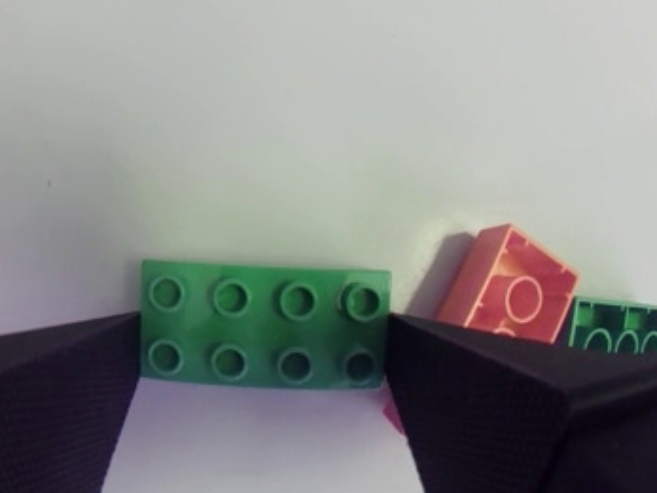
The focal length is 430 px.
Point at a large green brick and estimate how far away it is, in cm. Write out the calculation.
Pixel: (250, 327)
Endpoints: (261, 385), (266, 267)
Size in pixels = √((266 - 261)² + (385 - 267)²) = 118 px
Physical size ≈ 3.2 cm
Distance = focal length × physical size / size in pixels = 430 × 3.2 / 118 = 11.7 cm
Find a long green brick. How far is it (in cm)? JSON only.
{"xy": [616, 327], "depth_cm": 10.7}
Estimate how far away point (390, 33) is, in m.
0.135
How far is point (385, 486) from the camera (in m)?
0.117
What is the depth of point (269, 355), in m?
0.112
